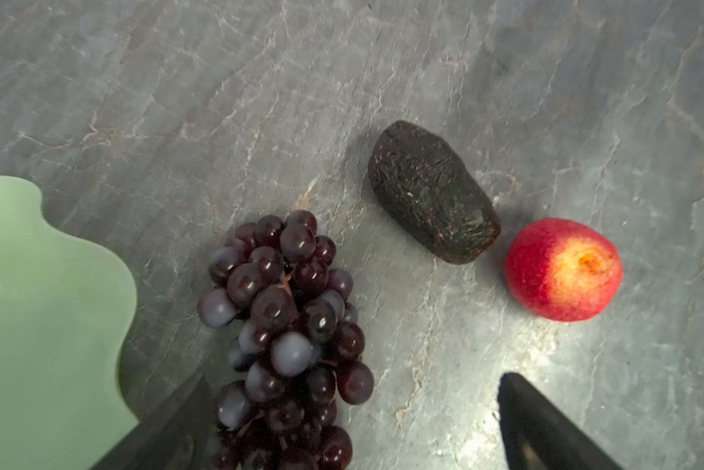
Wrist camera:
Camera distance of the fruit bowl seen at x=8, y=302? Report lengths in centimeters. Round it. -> 20 centimeters
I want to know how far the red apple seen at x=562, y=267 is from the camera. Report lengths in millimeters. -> 160 millimeters
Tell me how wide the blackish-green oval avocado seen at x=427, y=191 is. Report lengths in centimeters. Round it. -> 5 centimeters
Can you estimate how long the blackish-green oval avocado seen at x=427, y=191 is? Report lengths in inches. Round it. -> 3 inches
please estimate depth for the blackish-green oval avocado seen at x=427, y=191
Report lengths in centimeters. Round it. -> 18 centimeters
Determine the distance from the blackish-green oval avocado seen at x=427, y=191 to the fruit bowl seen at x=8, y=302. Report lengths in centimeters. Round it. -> 26 centimeters
